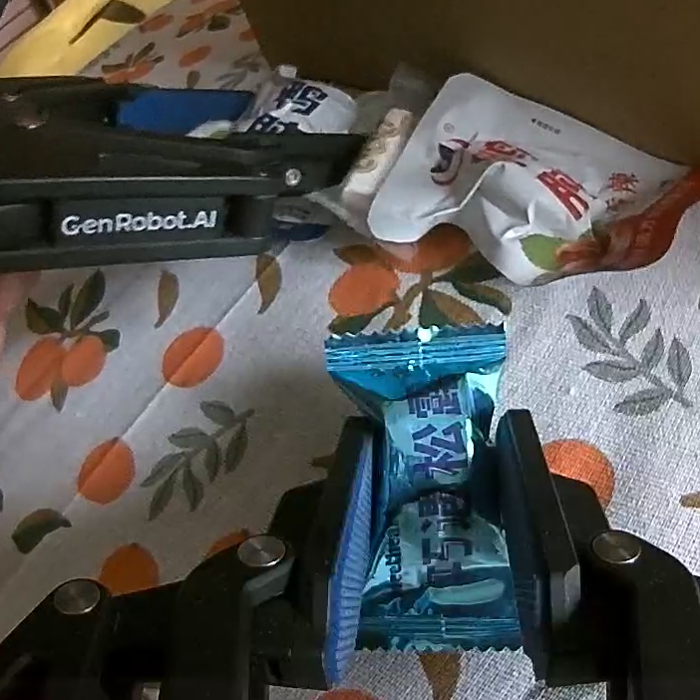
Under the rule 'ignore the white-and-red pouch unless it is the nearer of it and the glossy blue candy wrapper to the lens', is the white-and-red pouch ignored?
yes
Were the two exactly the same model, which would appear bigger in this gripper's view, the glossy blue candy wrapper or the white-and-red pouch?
the glossy blue candy wrapper
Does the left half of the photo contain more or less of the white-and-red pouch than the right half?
less
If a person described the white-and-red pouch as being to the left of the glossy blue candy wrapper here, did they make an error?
yes
